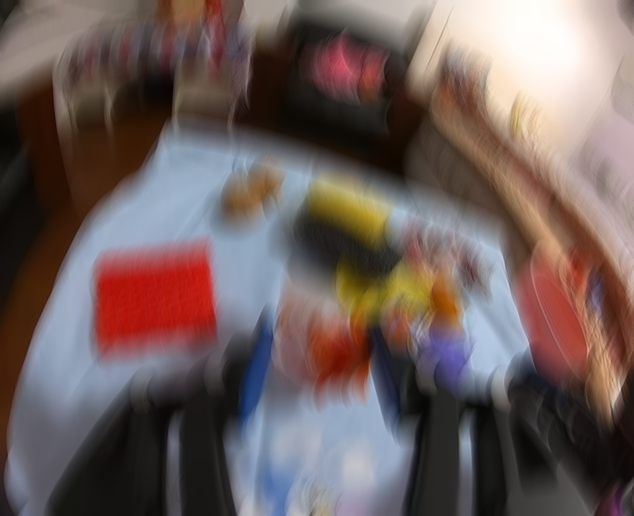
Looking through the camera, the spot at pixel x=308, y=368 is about 11 cm away.
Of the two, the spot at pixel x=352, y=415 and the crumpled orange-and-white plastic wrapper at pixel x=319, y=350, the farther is the spot at pixel x=352, y=415.
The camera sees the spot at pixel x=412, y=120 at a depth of 113 cm.
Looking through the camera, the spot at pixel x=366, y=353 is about 11 cm away.
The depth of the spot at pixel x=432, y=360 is 19 cm.
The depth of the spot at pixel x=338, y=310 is 12 cm.
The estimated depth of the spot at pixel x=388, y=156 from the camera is 129 cm.
